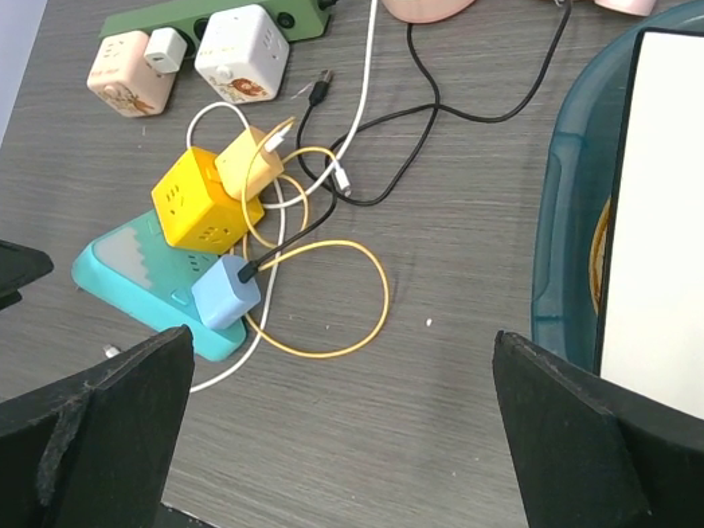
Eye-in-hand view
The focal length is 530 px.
Prompt: What's the distance between the gripper's fingertips and the pale yellow plug in centimetres? Number only.
Response: 29.6

Prompt: What's the distance between the gripper's fingertips and the yellow socket cube at (202, 219) in centimetres? Number only.
Response: 28.7

